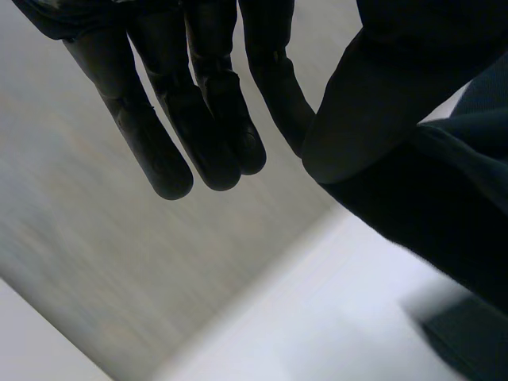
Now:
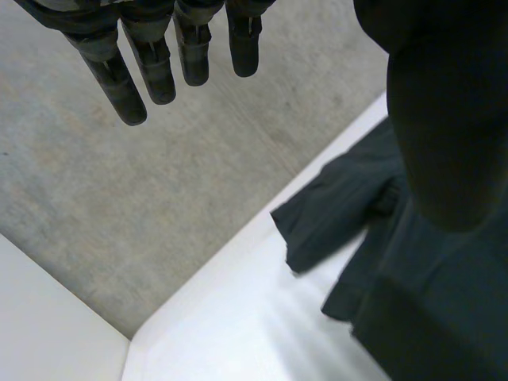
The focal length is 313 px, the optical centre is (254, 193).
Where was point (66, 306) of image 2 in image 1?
[61, 362]
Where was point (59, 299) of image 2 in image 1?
[53, 353]
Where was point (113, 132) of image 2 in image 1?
[127, 158]
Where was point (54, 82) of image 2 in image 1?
[64, 101]
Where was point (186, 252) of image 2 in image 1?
[203, 297]
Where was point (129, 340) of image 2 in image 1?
out of view
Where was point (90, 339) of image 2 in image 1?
out of view
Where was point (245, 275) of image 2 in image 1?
[278, 343]
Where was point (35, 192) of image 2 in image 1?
[35, 224]
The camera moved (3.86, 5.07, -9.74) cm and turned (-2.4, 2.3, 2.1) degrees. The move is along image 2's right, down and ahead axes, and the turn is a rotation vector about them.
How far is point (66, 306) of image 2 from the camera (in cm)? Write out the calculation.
In image 1: (61, 362)
Lens distortion: small
Without the rotation = (61, 362) rotated by (2.4, -2.3, -2.1) degrees = (54, 357)
Parallax in y = 357 - 306 = 51 px
Pixels from centre = 357 - 193 = 164 px
Depth = (focal length * move down - pixels from centre * move ahead) / parallax = (313 * 5.07 - 164 * (-9.74)) / 51 = (1586.91 - (-1597.36)) / 51 = 3184.27 / 51 = 62.4 cm
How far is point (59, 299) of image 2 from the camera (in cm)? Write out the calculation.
In image 1: (53, 353)
Lens distortion: small
Without the rotation = (53, 353) rotated by (2.4, -2.3, -2.1) degrees = (45, 348)
Parallax in y = 348 - 299 = 49 px
Pixels from centre = 348 - 193 = 155 px
Depth = (focal length * move down - pixels from centre * move ahead) / parallax = (313 * 5.07 - 155 * (-9.74)) / 49 = (1586.91 - (-1509.7)) / 49 = 3096.61 / 49 = 63.2 cm
